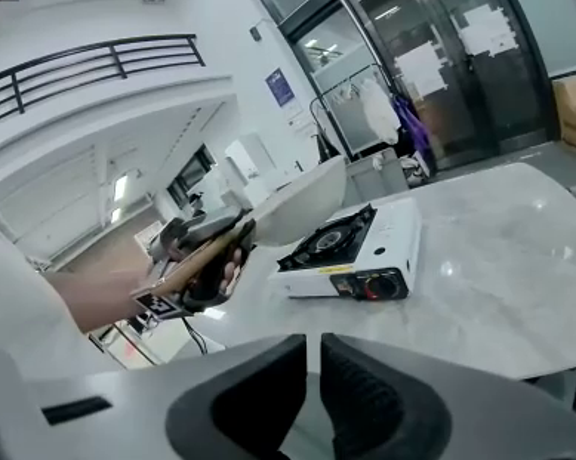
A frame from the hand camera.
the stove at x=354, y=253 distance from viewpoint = 0.42 meters
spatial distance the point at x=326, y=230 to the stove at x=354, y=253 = 0.18 meters
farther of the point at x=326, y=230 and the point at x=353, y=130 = the point at x=353, y=130
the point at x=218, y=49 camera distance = 2.86 meters
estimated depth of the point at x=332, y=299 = 0.46 meters
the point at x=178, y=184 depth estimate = 5.65 meters
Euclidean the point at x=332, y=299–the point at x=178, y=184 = 6.15 meters
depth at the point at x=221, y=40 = 2.74 meters
